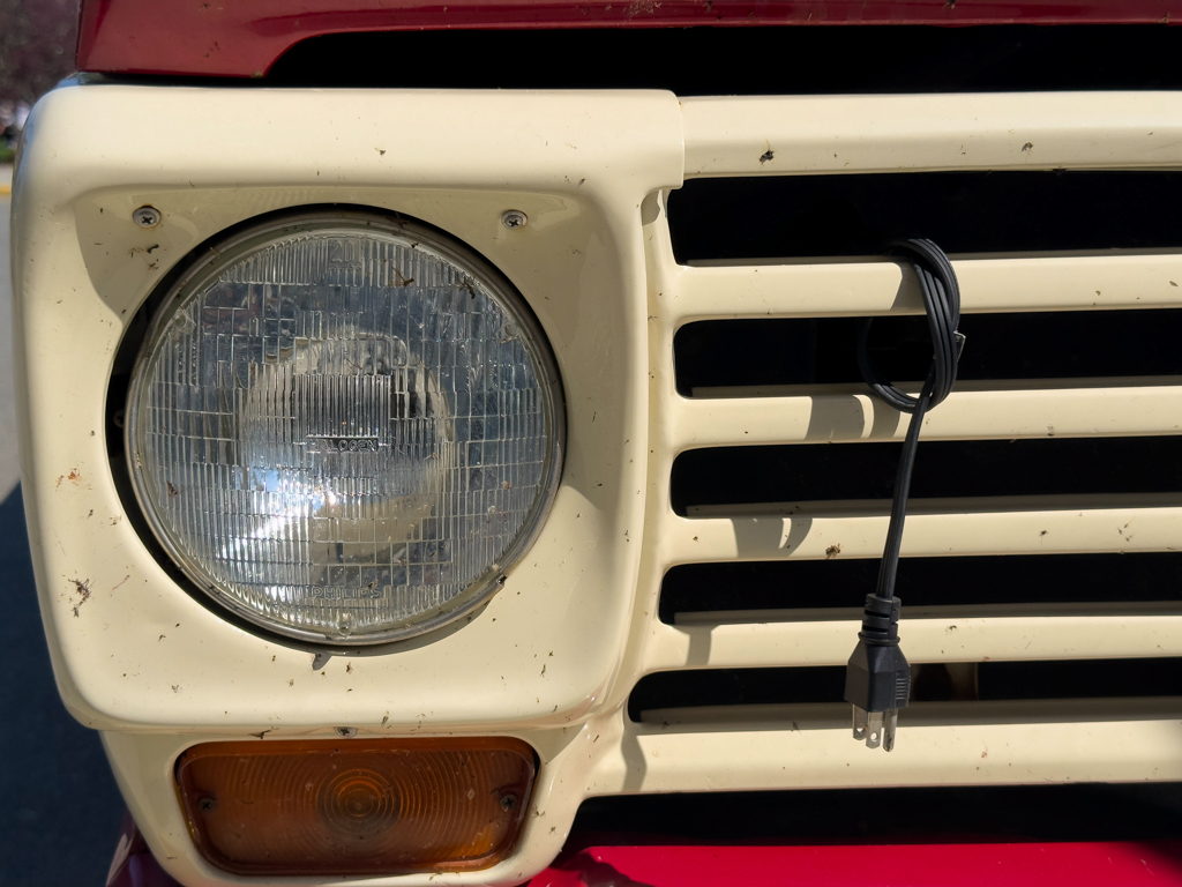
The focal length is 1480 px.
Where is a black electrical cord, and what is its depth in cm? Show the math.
Pixel: (881, 608)
Opposite edges: (870, 746), (934, 246)
Size in pixels = sqrt((934 - 870)**2 + (746 - 246)**2) = 504 px
Actual size ~ 21.1 cm
Depth = focal length * actual size / size in pixels = 1480 * 21.1 / 504 = 62.0 cm
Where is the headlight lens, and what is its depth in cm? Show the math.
Pixel: (343, 427)
Opposite edges: (144, 345), (545, 508)
Size in pixels = sqrt((545 - 144)**2 + (508 - 345)**2) = 433 px
Actual size ~ 16.8 cm
Depth = focal length * actual size / size in pixels = 1480 * 16.8 / 433 = 57.4 cm
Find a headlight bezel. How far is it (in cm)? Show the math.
Pixel: (241, 248)
Opposite edges: (238, 228), (454, 621)
Size in pixels = sqrt((454 - 238)**2 + (621 - 228)**2) = 448 px
Actual size ~ 17.6 cm
Depth = focal length * actual size / size in pixels = 1480 * 17.6 / 448 = 58.1 cm
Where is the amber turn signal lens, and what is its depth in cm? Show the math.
Pixel: (357, 805)
Opposite edges: (184, 805), (528, 802)
Size in pixels = sqrt((528 - 184)**2 + (805 - 802)**2) = 344 px
Actual size ~ 15.1 cm
Depth = focal length * actual size / size in pixels = 1480 * 15.1 / 344 = 65.0 cm
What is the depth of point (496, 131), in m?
0.555
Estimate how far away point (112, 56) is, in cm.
57.5
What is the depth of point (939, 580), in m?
0.768
